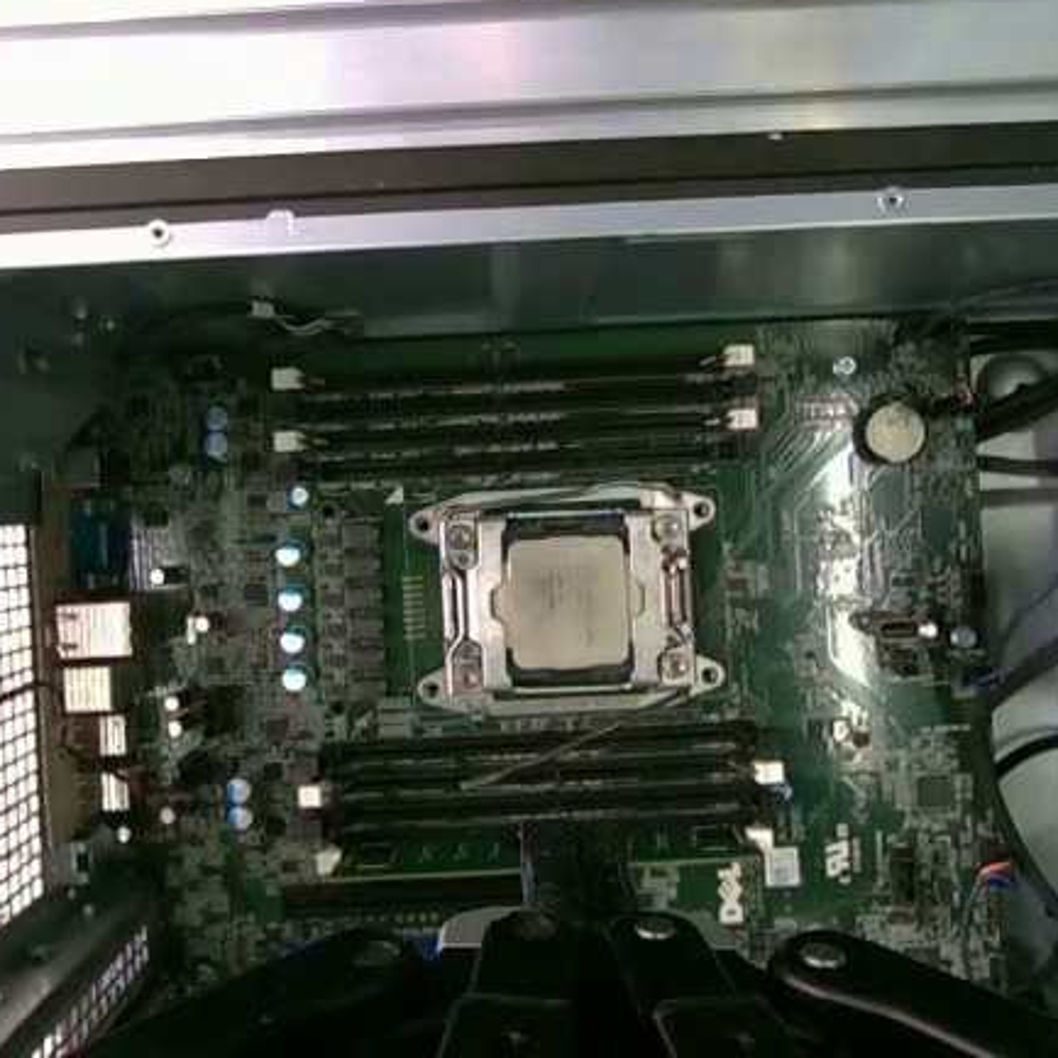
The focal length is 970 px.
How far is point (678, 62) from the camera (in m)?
0.356
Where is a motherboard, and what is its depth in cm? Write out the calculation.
Location: (636, 580)
Endpoints: (139, 663), (974, 642)
Size in pixels = √((974 − 139)² + (663 − 642)²) = 835 px
True size ≈ 28.2 cm
Depth = focal length × true size / size in pixels = 970 × 28.2 / 835 = 32.8 cm
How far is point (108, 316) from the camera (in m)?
0.267
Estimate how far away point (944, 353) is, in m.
0.331
